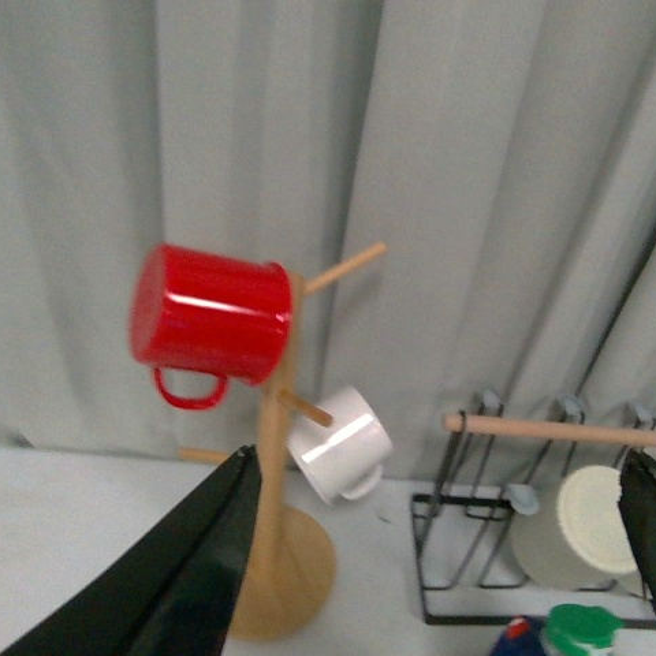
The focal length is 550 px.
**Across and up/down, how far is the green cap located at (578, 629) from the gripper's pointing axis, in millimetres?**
The sideways and vertical offset from the gripper's axis to the green cap located at (578, 629) is 87 mm right and 185 mm down.

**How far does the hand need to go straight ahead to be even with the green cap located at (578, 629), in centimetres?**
The green cap located at (578, 629) is 7.9 cm ahead.

